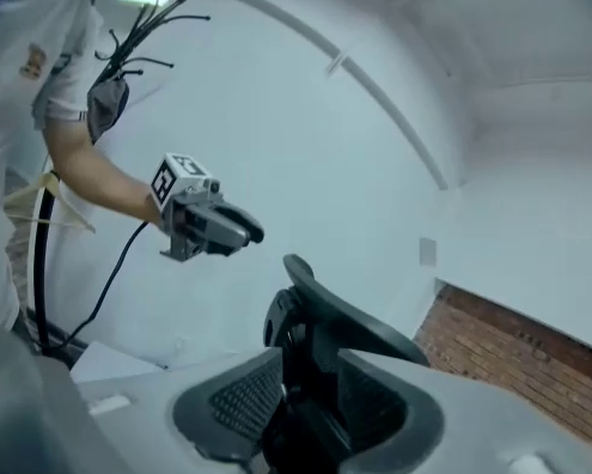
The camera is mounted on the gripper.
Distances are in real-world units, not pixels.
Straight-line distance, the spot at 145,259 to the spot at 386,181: 1.48m.
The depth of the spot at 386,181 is 1.13m.
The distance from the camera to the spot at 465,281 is 1.02m.
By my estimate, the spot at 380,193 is 1.13m from the camera.
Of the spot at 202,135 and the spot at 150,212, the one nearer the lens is the spot at 150,212.
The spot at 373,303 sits 1.25m from the camera.
